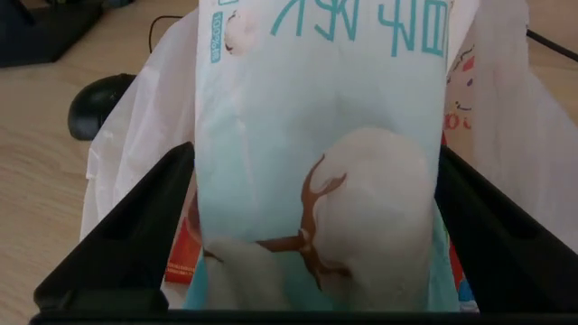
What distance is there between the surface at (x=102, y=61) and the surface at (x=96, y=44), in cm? Approx. 6.0 centimetres.
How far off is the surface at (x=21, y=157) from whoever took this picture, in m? Approx. 0.269 metres.
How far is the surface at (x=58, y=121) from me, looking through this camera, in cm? Approx. 30.1 centimetres.
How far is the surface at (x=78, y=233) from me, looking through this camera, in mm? Approx. 207 millimetres.
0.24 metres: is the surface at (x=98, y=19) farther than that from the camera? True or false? True.
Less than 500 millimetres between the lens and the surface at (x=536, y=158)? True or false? True.
